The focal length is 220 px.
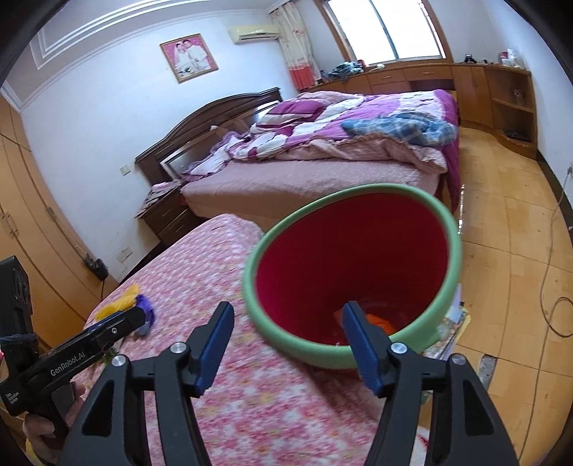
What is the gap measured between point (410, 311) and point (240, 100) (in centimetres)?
281.9

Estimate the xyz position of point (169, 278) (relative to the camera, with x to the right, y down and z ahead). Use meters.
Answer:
(-0.233, 0.059, 0.388)

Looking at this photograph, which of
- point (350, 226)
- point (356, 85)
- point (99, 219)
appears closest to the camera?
point (350, 226)

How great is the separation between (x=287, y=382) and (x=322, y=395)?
0.03 metres

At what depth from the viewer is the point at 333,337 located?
14.96 inches

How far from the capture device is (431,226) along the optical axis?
218 mm

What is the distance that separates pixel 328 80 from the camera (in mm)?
2534

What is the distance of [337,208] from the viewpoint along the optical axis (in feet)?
1.06

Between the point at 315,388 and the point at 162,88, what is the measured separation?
2.69 metres

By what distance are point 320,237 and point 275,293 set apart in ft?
0.38

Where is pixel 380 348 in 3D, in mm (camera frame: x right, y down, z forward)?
(36, 38, 74)

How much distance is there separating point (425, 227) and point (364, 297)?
0.21 meters

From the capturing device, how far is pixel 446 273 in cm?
15.7

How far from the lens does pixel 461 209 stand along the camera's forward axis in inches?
35.13

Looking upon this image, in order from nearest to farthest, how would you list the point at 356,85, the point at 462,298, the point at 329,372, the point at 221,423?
the point at 221,423, the point at 329,372, the point at 462,298, the point at 356,85

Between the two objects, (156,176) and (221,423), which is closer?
(221,423)

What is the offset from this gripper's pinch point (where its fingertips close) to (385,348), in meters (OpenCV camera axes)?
(0.037, 0.002, -0.056)

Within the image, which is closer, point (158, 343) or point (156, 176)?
point (158, 343)

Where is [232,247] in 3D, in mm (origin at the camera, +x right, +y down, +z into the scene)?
(-95, -3, 376)

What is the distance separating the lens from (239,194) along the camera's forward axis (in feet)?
3.51

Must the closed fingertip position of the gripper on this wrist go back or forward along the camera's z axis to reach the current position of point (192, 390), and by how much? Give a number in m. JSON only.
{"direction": "back", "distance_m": 0.070}

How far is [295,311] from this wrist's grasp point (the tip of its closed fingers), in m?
0.21

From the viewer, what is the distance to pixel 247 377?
177 mm

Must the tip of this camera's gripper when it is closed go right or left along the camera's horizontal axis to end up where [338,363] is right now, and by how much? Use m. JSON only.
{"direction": "right", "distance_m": 0.040}

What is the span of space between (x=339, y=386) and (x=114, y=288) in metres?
2.10

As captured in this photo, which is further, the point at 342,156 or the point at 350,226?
the point at 342,156

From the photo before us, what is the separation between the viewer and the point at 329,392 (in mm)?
198
